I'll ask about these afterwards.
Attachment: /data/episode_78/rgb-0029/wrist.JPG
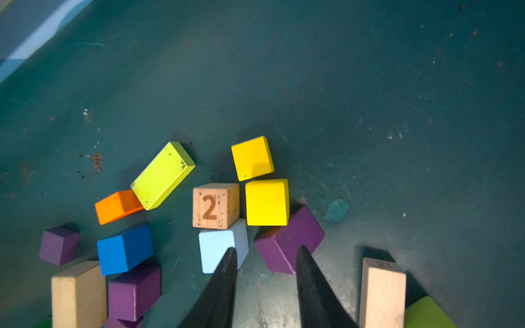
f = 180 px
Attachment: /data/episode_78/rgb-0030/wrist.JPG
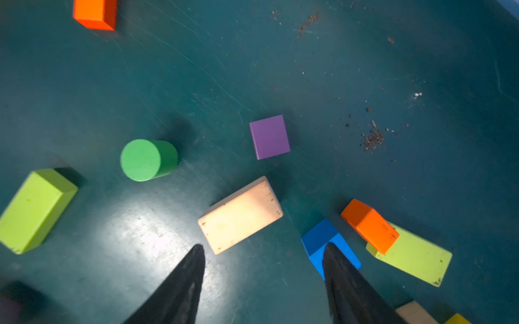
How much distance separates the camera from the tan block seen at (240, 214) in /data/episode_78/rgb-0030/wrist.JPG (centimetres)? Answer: Around 14 cm.
